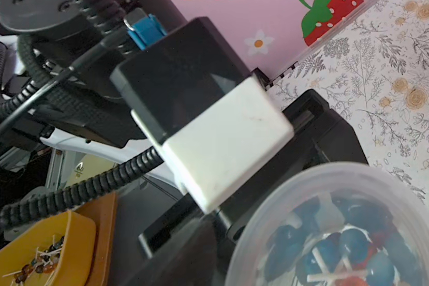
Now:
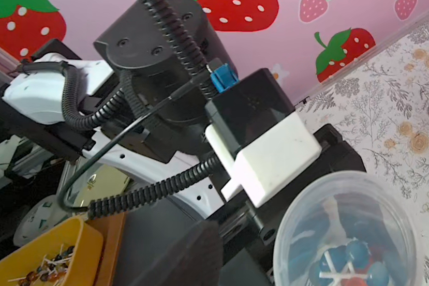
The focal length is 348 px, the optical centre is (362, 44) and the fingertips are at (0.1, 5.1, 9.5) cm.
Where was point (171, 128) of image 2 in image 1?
[100, 106]
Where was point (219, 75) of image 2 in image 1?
[139, 31]
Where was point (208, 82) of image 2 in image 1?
[129, 43]
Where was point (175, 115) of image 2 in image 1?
[109, 90]
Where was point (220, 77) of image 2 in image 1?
[141, 34]
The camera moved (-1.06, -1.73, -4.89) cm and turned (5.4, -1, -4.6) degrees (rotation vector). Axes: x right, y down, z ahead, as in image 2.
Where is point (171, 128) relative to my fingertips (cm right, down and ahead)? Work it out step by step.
Match in image 1: (100, 106)
Lens distortion: small
Without the rotation = (100, 106) rotated by (-5.4, 1, 4.6) degrees = (99, 118)
Shift in x = 99 − 171 = -72 px
Pixels from centre = 99 − 362 = -263 px
Depth = (focal length × move right − pixels from centre × move ahead) ÷ shift = (348 × (-1.06) − (-263) × (-4.89)) ÷ (-72) = (-368.88 − 1286.07) ÷ (-72) = -1654.95 ÷ (-72) = 23.0 cm
Right of the camera ≈ -12.6 cm
Down from the camera ≈ 5.2 cm
From the fingertips = (right, down, depth) − fingertips = (-12.6, 5.2, 23.0) − (0.1, 5.1, 9.5) = (-12.7, 0.1, 13.5) cm
Between the fingers? no
